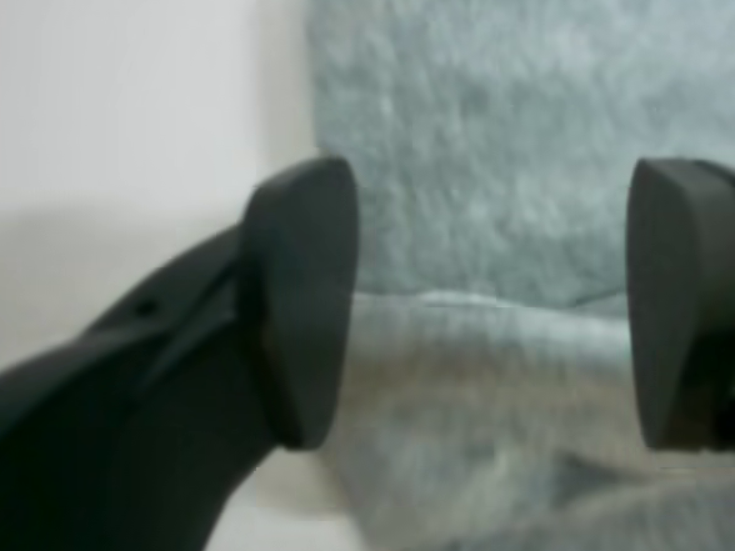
From the look of it, point <53, 332> is 24.3 cm from the camera.
From the look of it, point <486, 462> is 19.0 cm from the camera.
Point <561, 40> has a depth from the camera of 17.0 cm.
From the camera's viewpoint, the closer of point <15, 337> and point <516, 185> is point <516, 185>.
In camera coordinates, point <130, 123> has a depth of 21.9 cm.
The depth at point <256, 153> is 20.6 cm.
